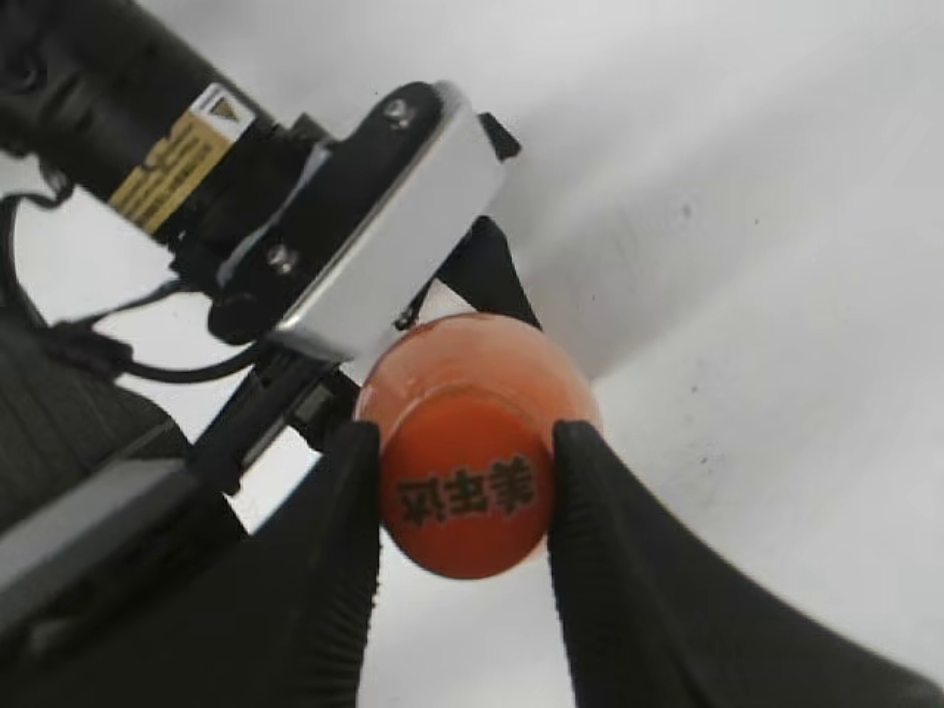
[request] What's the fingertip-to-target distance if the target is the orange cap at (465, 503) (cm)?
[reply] Measured at the fingertips, my distance to the orange cap at (465, 503) is 0.7 centimeters.
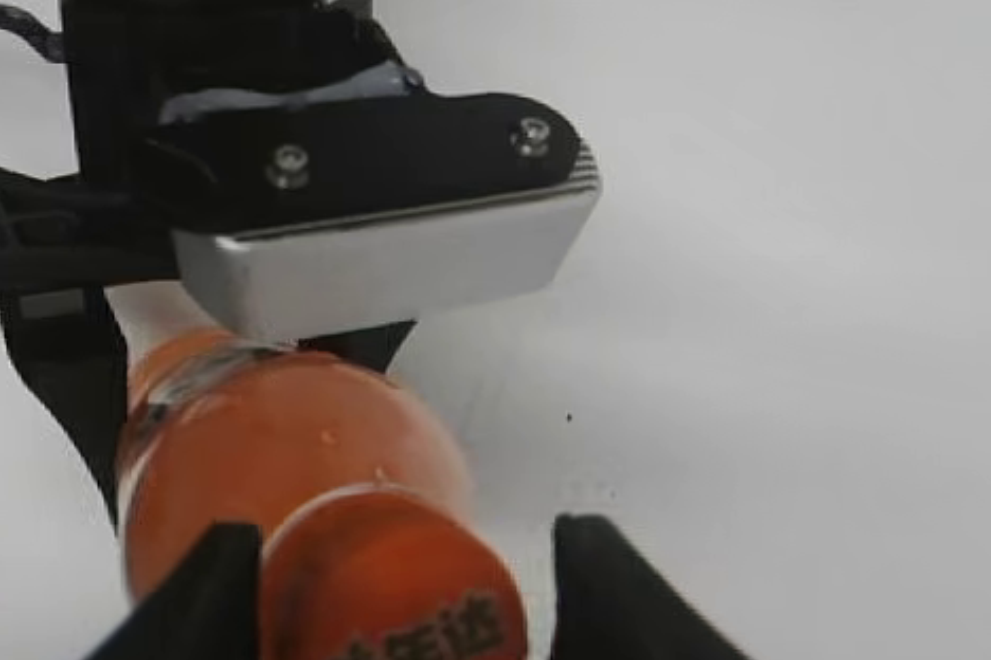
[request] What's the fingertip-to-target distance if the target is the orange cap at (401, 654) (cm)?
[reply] Measured at the fingertips, my distance to the orange cap at (401, 654) is 0.8 centimeters.
